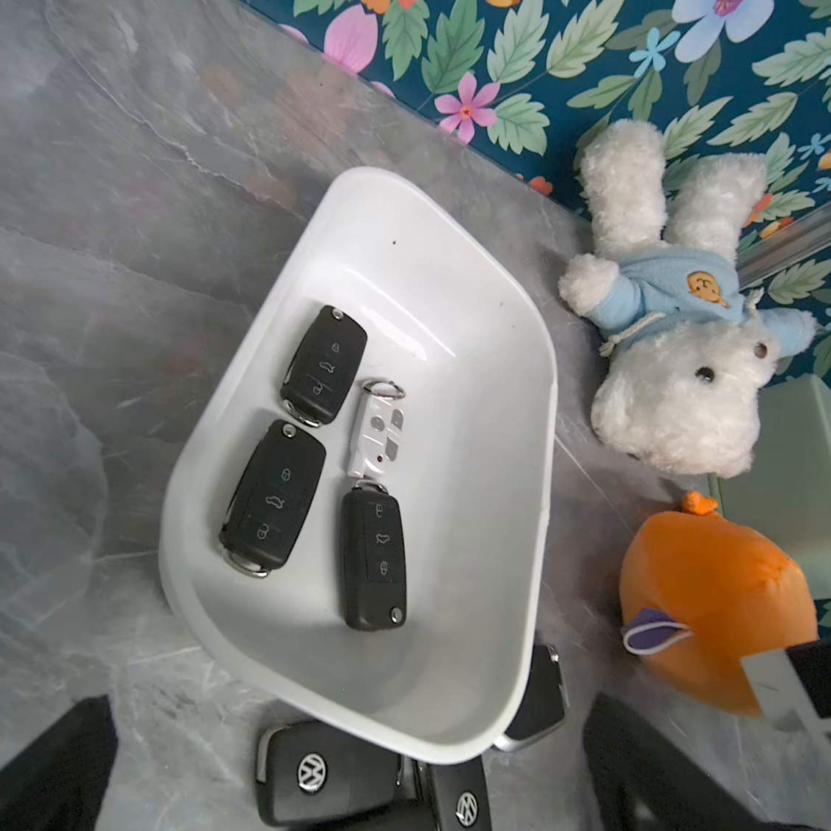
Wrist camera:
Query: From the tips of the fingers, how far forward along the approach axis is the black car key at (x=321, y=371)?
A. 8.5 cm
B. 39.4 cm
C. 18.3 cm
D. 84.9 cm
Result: C.
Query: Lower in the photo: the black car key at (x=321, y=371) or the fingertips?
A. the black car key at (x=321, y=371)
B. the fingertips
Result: B.
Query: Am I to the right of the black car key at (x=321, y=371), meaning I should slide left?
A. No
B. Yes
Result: B.
